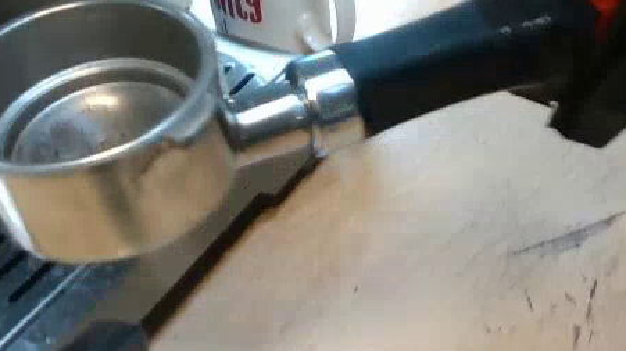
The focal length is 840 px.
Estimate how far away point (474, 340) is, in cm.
39.2
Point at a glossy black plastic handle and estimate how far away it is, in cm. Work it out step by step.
Position in the image: (518, 33)
Edge pixels: (359, 95), (592, 4)
Apparent size = sqrt((592 - 359)**2 + (95 - 4)**2) = 250 px
Physical size ~ 6.7 cm
Depth = focal length * physical size / apparent size = 840 * 6.7 / 250 = 22.5 cm
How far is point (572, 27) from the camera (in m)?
0.224
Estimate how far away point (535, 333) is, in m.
0.394
